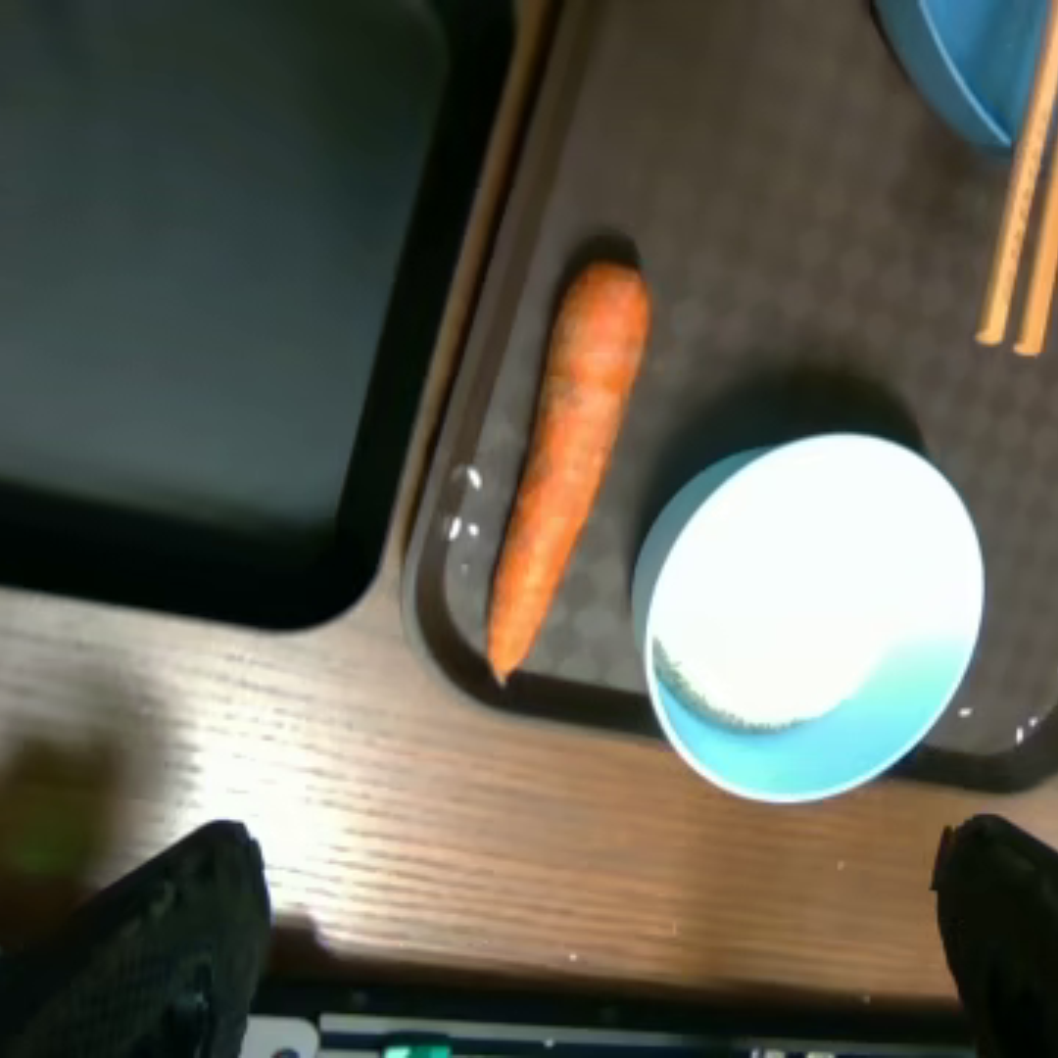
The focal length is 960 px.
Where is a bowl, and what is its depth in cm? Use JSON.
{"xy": [818, 530], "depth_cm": 32.7}
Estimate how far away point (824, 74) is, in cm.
30.6
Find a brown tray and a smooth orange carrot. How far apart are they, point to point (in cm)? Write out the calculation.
Brown tray: pixel (742, 145), depth: about 30.3 cm
Smooth orange carrot: pixel (598, 342), depth: about 27.5 cm
Gap in the image plane: about 8.2 cm
Depth gap = 30.3 - 27.5 = 2.8 cm
Distance = sqrt(gap in the image plane^2 + depth gap^2) = sqrt(8.2^2 + 2.8^2) = 8.7 cm
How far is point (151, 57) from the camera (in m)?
0.25
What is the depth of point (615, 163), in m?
0.29
